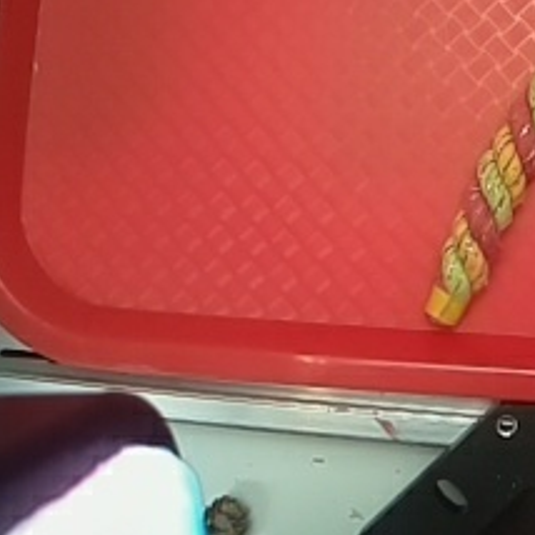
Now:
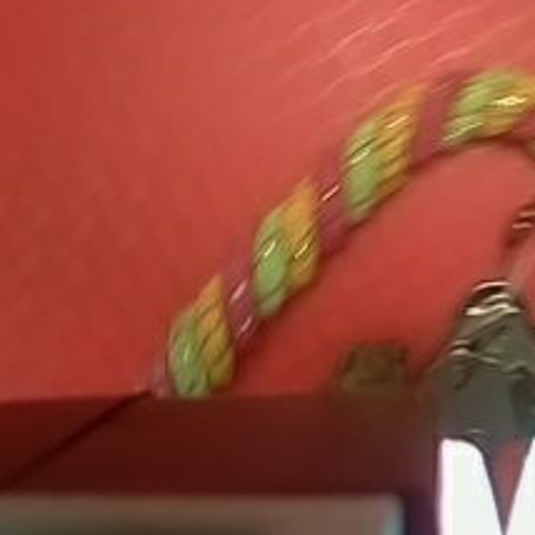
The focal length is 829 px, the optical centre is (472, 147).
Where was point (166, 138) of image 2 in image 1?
[444, 44]
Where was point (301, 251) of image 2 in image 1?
out of view
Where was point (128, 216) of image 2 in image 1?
[428, 105]
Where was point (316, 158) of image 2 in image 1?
out of view
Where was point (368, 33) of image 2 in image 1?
out of view
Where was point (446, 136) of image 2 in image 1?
out of view
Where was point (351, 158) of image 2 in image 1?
out of view
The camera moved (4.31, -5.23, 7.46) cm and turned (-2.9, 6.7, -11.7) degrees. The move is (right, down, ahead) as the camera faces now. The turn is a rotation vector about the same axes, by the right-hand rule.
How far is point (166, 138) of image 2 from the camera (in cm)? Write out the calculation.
Same point in image 1: (444, 44)
Lens distortion: small
Corrected for the turn = (444, 44) rotated by (2.9, -6.7, 11.7) degrees = (372, -13)
Disparity in x = 372 − 166 = 206 px
Pixels from centre = 372 − 472 = -100 px
Depth = (focal length × move right − pixels from centre × move ahead) / disparity = (829 × 4.31 − (-100) × 7.46) / 206 = (3572.99 − (-746)) / 206 = 4318.99 / 206 = 21.0 cm
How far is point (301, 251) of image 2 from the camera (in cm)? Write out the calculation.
Same point in image 1: out of view, so can't triangulate
Depth ≈ 19.9 cm
